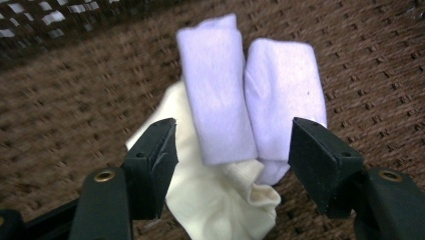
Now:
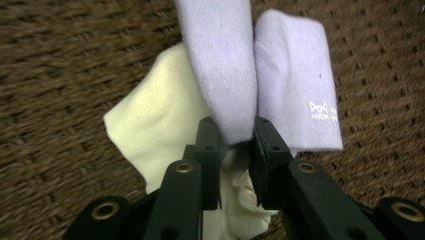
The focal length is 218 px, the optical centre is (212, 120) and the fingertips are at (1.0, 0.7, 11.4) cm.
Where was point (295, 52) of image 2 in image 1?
[283, 74]
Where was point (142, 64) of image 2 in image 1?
[152, 94]
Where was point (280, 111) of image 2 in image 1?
[264, 130]
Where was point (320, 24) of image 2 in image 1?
[308, 45]
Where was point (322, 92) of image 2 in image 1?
[310, 108]
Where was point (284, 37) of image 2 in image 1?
[269, 63]
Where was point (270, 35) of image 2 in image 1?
[254, 64]
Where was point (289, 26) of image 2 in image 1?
[276, 51]
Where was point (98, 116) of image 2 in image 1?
[119, 140]
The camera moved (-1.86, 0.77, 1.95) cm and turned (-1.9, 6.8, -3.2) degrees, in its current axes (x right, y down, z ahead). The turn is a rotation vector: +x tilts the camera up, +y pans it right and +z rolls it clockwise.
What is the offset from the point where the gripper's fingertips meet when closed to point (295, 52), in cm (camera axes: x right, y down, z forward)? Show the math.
In image 1: (283, 74)
Lens distortion: small
Corrected for the turn = (283, 74) rotated by (1.9, -6.8, 3.2) degrees = (258, 71)
Shift in x = 258 - 295 = -37 px
Pixels from centre = 258 - 212 = 46 px
Depth = (focal length × move right - pixels from centre × move ahead) / shift = (218 × (-1.86) - 46 × 1.95) / (-37) = (-405.48 - 89.7) / (-37) = -495.18 / (-37) = 13.4 cm
Right of the camera = (x - centre x) × depth / focal length = (295 - 212) × 13.4 / 218 = 5.1 cm
Down from the camera = (y - centre y) × depth / focal length = (52 - 120) × 13.4 / 218 = -4.2 cm
From the fingertips = (right, down, depth) - fingertips = (5.1, -4.2, 13.4) - (1.0, 0.7, 11.4) = (4.1, -4.9, 2.0) cm
If I closed now, would that point be between the fingertips? no
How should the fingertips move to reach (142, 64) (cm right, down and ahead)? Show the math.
In image 1: (152, 94)
Lens distortion: small
Corrected for the turn = (152, 94) rotated by (1.9, -6.8, 3.2) degrees = (125, 81)
Shift in x = 125 - 142 = -17 px
Pixels from centre = 125 - 212 = -87 px
Depth = (focal length × move right - pixels from centre × move ahead) / shift = (218 × (-1.86) - (-87) × 1.95) / (-17) = (-405.48 - (-169.65)) / (-17) = -235.83 / (-17) = 13.9 cm
Right of the camera = (x - centre x) × depth / focal length = (142 - 212) × 13.9 / 218 = -4.5 cm
Down from the camera = (y - centre y) × depth / focal length = (64 - 120) × 13.9 / 218 = -3.6 cm
From the fingertips = (right, down, depth) - fingertips = (-4.5, -3.6, 13.9) - (1.0, 0.7, 11.4) = (-5.5, -4.3, 2.5) cm
If I closed now, would that point be between the fingertips? no
